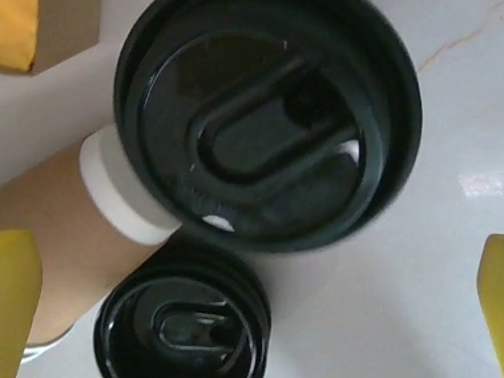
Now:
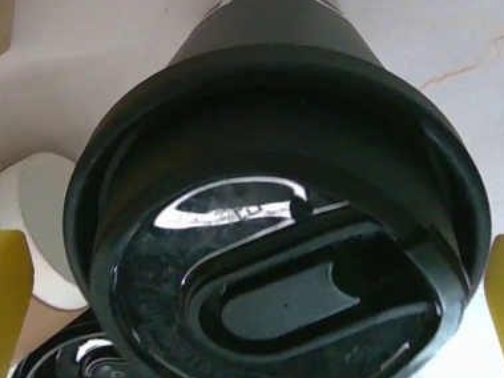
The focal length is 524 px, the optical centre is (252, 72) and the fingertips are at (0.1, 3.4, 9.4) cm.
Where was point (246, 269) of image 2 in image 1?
[229, 105]
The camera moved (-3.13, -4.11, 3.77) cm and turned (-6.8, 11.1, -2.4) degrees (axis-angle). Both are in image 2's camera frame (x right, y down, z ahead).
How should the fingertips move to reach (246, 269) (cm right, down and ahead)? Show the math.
Match in image 1: (229, 105)
Lens distortion: small
With the camera's turn undone = (229, 105) rotated by (6.8, -11.1, 2.4) degrees = (125, 39)
Disparity in y = 39 − 269 = -230 px
Pixels from centre = 39 − 72 = -33 px
Depth = (focal length × move down − pixels from centre × move ahead) ÷ disparity = (524 × (-4.11) − (-33) × 3.77) ÷ (-230) = (-2153.64 − (-124.41)) ÷ (-230) = -2029.23 ÷ (-230) = 8.8 cm
Right of the camera = (x − centre x) × depth ÷ focal length = (246 − 252) × 8.8 ÷ 524 = -0.1 cm
Down from the camera = (y − centre y) × depth ÷ focal length = (269 − 72) × 8.8 ÷ 524 = 3.3 cm
From the fingertips = (right, down, depth) − fingertips = (-0.1, 3.3, 8.8) − (0.1, 3.4, 9.4) = (-0.2, -0.1, -0.6) cm
Would the fingertips close on that exact spot? yes
